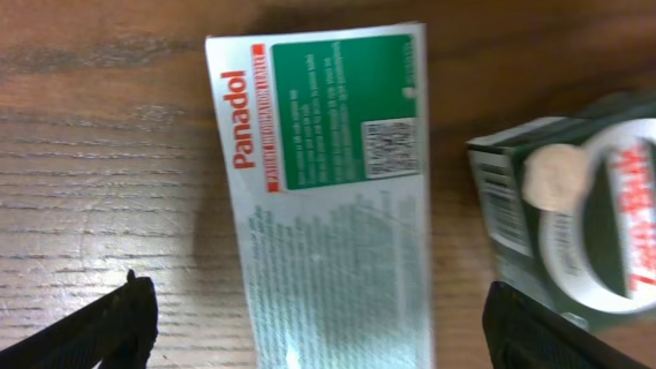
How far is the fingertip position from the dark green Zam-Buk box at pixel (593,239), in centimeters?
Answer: 7.7cm.
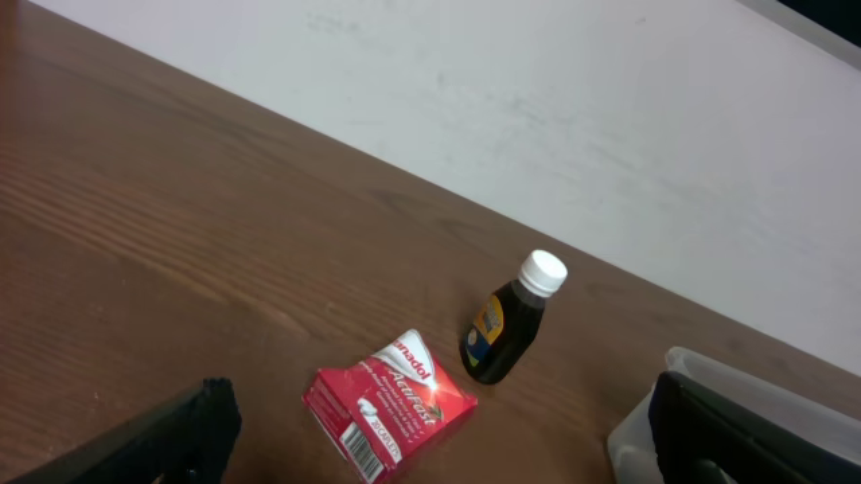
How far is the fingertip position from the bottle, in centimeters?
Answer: 23.8cm.
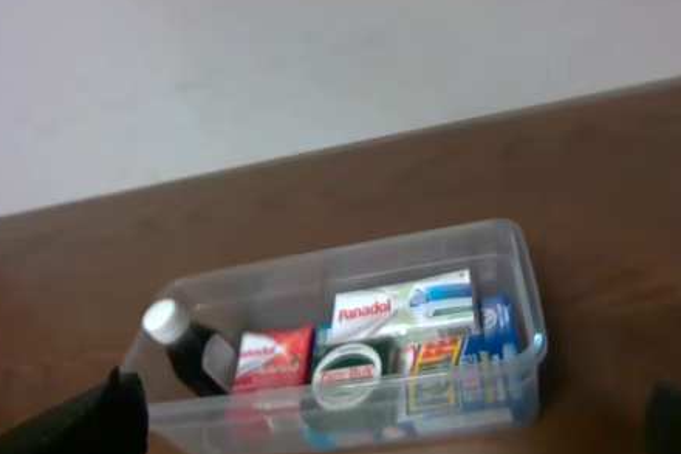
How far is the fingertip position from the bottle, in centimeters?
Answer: 36.8cm.
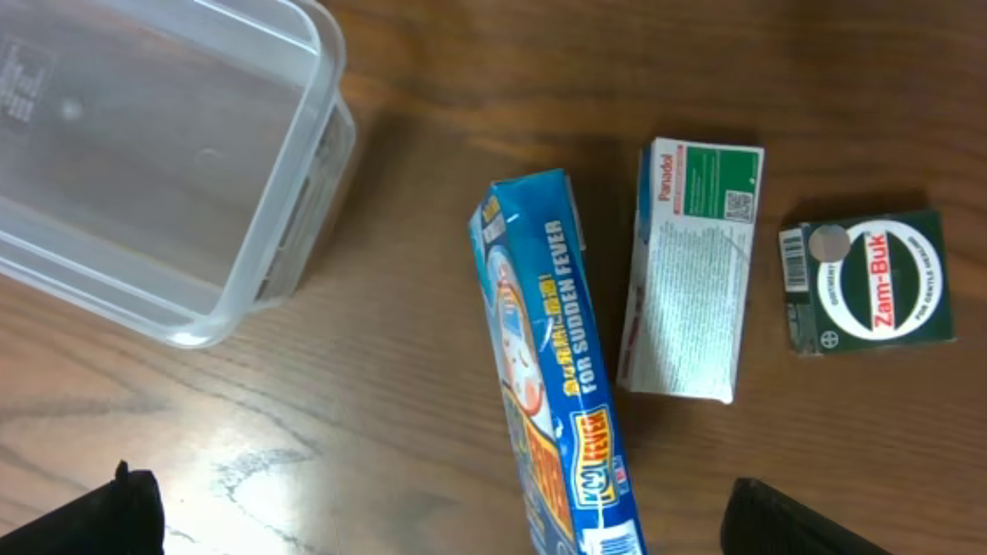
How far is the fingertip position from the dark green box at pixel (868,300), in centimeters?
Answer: 26.1cm.
